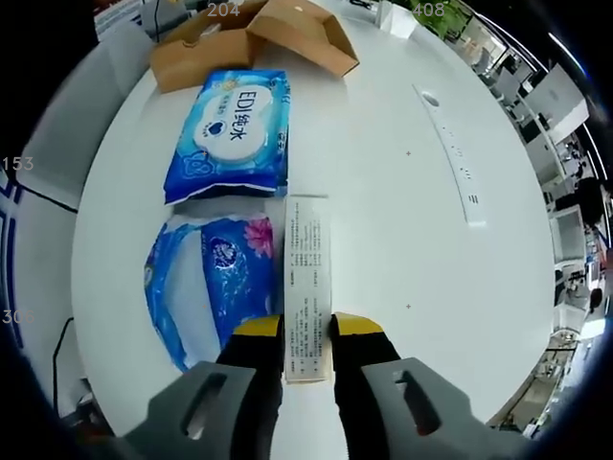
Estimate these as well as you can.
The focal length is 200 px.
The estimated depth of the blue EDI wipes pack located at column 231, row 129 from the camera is 6 inches.
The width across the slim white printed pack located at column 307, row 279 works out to 1 inch.
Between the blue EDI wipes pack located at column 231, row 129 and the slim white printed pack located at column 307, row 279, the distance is 6 inches.
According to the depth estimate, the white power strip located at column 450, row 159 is 9 inches from the camera.
